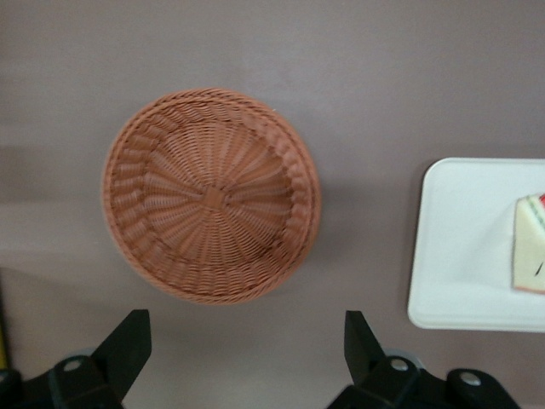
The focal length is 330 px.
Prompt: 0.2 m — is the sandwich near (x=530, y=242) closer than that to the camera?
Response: No

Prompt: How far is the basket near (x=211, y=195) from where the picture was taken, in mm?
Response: 479

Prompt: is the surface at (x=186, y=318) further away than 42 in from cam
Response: No

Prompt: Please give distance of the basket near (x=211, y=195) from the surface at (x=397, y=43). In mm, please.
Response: 324

